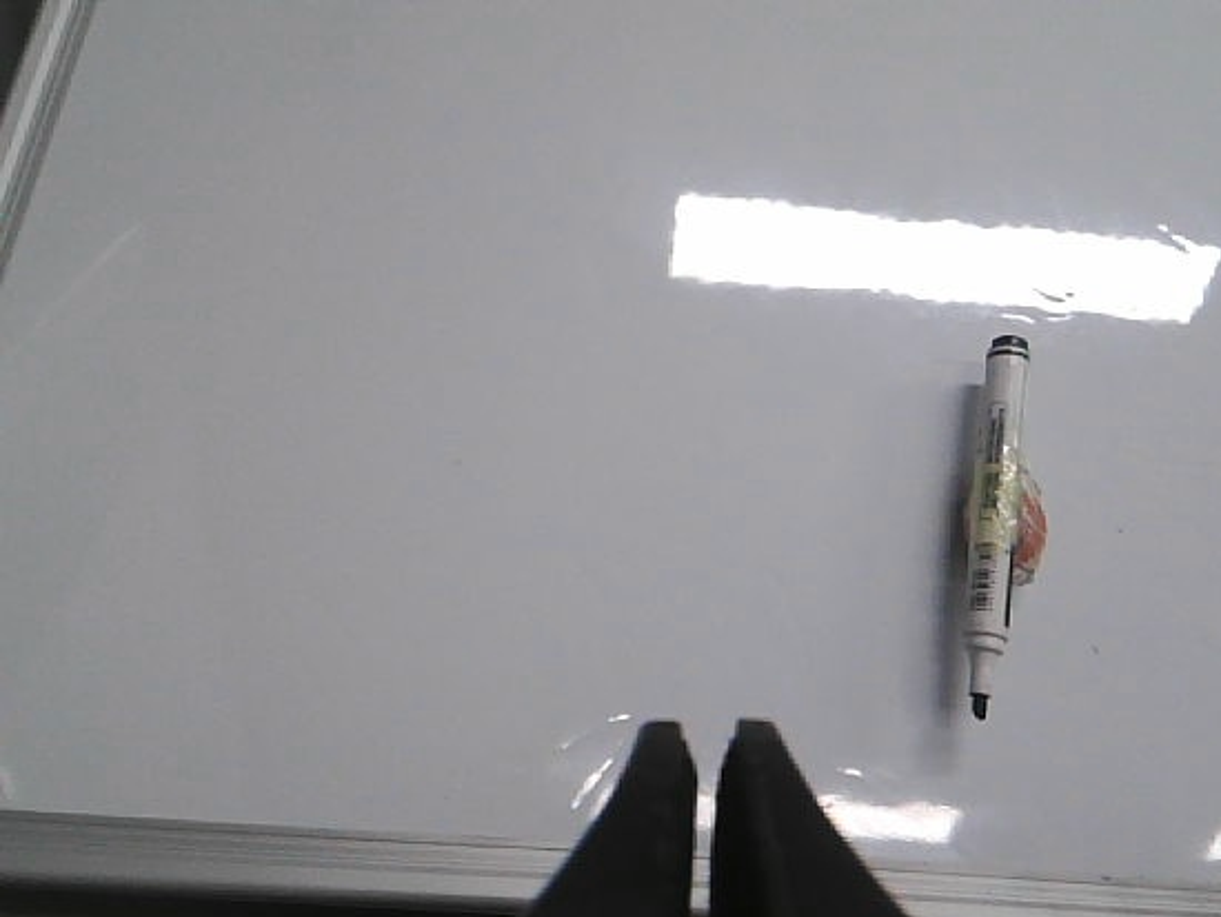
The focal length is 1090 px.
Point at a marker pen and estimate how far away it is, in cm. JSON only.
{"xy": [993, 509], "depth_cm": 36.7}
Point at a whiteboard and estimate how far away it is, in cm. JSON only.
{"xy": [407, 494], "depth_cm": 36.2}
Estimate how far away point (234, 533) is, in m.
0.349
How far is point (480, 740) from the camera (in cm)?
34.0
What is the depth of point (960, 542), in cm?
38.6
